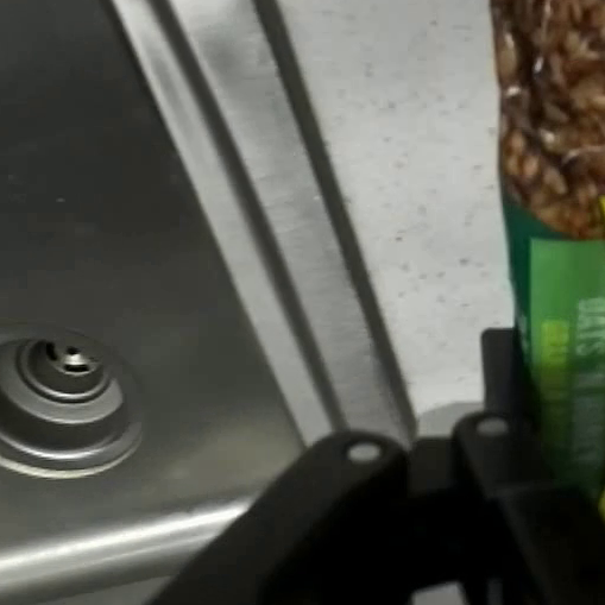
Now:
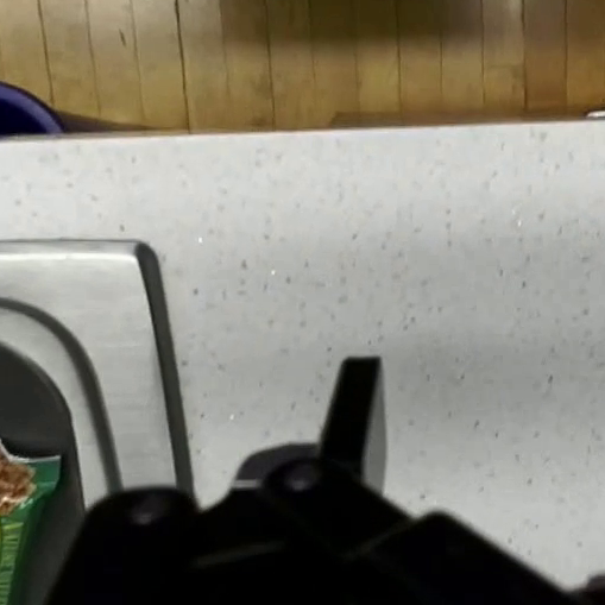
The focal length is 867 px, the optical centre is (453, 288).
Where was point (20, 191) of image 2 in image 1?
out of view
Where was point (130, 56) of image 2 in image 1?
out of view
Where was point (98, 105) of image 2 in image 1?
out of view
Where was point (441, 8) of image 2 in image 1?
out of view
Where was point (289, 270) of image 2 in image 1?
out of view
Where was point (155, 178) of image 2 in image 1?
out of view
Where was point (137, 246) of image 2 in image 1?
out of view
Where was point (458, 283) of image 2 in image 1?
out of view
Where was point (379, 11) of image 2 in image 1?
out of view
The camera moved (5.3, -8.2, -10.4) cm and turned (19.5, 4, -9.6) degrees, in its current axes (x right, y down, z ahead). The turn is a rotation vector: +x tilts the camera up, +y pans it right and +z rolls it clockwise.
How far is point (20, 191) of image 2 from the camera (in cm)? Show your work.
Same point in image 1: out of view, so can't triangulate
Depth by eye ≈ 35.8 cm
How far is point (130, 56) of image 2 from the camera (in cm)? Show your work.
Same point in image 1: out of view, so can't triangulate
Depth by eye ≈ 118.0 cm
